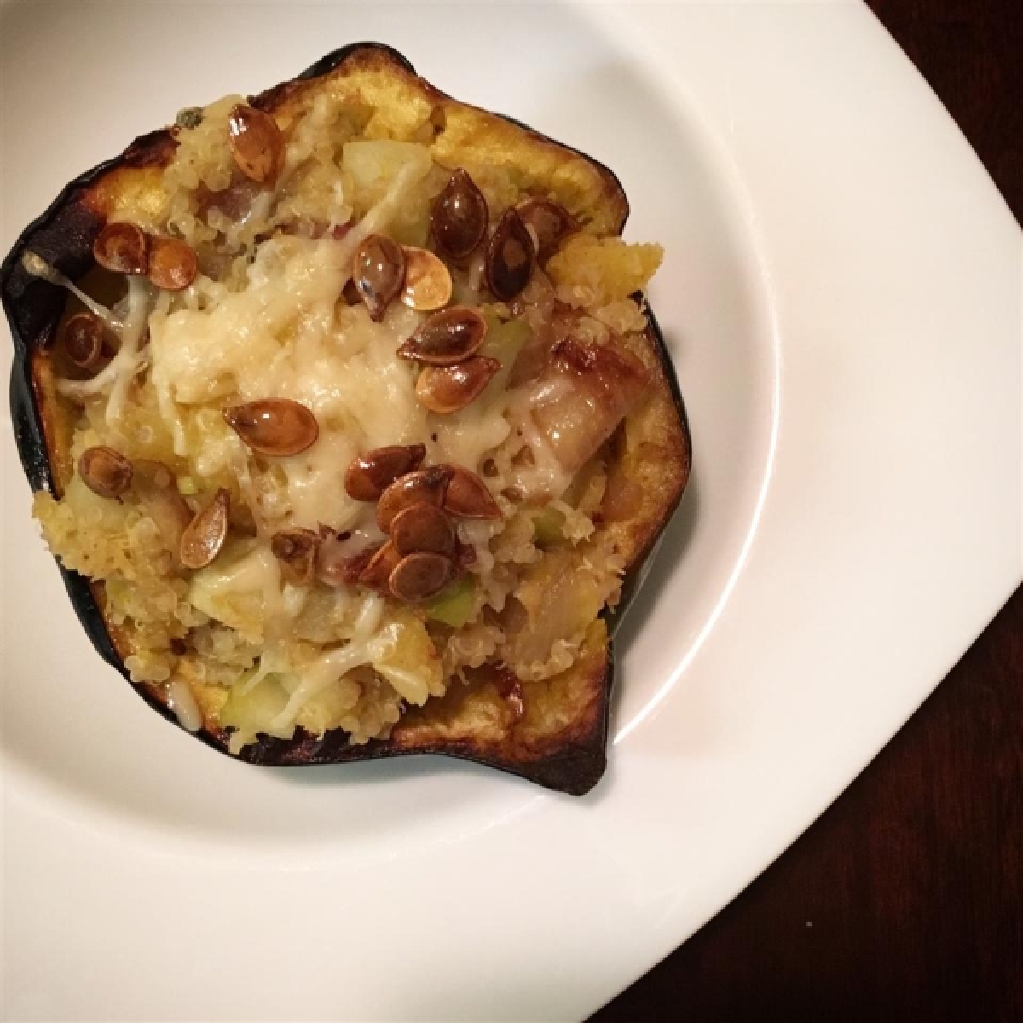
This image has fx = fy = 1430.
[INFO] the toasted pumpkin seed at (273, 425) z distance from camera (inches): 9
